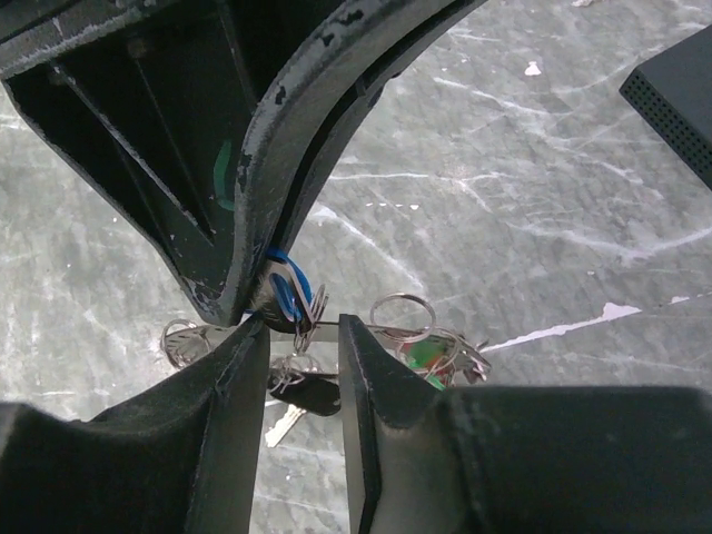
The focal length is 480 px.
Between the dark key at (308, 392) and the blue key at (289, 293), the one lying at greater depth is the dark key.
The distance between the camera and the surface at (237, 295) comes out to 12.1cm.
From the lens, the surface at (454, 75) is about 35.2cm away.
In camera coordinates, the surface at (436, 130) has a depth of 33.9cm.
